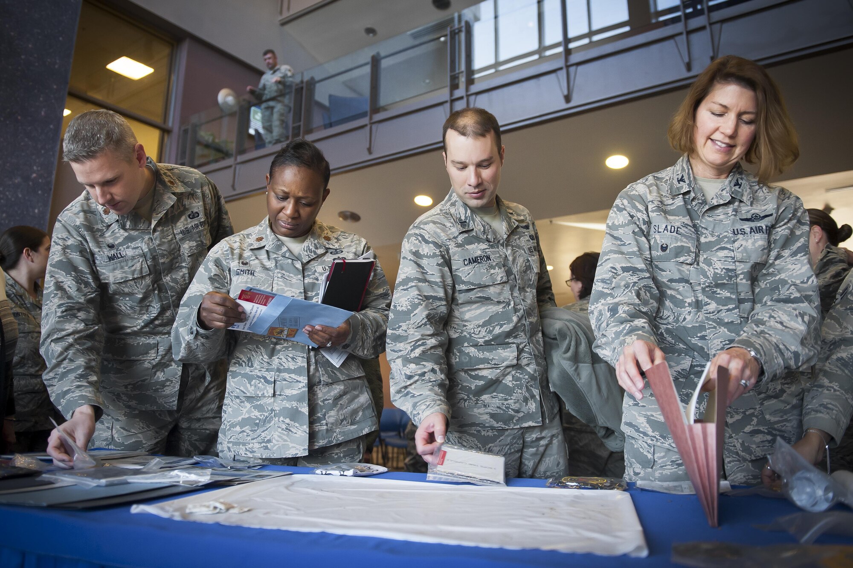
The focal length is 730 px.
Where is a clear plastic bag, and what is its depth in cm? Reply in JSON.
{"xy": [465, 466], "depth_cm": 129.7}
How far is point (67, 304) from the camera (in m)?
1.866
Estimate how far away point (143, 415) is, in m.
1.997
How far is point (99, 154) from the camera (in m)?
1.823
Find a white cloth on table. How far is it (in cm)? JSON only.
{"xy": [430, 513], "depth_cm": 101.8}
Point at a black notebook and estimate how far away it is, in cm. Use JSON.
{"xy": [347, 283], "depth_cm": 184.2}
